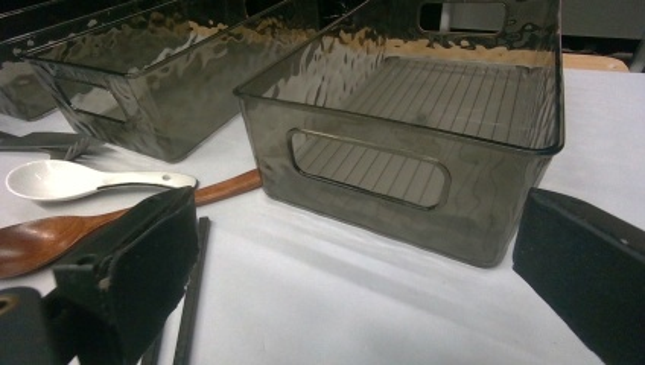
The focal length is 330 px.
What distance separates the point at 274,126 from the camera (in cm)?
17.7

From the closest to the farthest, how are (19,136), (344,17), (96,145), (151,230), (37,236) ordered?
(151,230)
(37,236)
(344,17)
(96,145)
(19,136)

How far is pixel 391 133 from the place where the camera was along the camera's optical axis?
0.471 feet

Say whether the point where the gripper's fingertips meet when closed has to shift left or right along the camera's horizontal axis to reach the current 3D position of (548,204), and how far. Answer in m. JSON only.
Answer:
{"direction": "right", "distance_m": 0.041}

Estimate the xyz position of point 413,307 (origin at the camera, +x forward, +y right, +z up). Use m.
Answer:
(0.157, 0.043, -0.060)

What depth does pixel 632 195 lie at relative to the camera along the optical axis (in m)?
0.20

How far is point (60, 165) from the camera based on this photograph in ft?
0.83

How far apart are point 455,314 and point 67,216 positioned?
0.779 ft

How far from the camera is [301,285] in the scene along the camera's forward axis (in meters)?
0.17

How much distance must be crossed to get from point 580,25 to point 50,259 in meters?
1.79

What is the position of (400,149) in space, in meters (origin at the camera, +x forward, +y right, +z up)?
(0.148, 0.035, 0.014)

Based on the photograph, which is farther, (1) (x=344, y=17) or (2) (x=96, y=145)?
(2) (x=96, y=145)

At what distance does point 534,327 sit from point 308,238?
0.389ft

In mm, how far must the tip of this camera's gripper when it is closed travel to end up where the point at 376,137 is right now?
49

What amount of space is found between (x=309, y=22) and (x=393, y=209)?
29.5 cm

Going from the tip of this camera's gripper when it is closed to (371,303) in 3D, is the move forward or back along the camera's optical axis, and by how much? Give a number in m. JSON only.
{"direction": "forward", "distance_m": 0.049}

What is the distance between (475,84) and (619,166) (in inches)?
5.42

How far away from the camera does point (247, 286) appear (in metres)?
0.18

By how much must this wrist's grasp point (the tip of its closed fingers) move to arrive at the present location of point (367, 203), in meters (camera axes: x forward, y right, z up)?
(0.067, 0.016, -0.005)

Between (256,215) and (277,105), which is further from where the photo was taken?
(256,215)

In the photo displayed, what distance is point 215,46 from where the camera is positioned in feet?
0.88

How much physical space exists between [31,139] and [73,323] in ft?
1.12

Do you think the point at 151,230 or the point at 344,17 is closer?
the point at 151,230

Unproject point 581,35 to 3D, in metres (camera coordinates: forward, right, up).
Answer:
(1.352, 1.070, 0.604)

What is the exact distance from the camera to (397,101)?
1.005 feet

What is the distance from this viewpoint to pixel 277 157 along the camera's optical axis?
7.58 inches

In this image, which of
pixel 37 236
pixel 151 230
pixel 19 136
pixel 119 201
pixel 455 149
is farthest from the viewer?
pixel 19 136
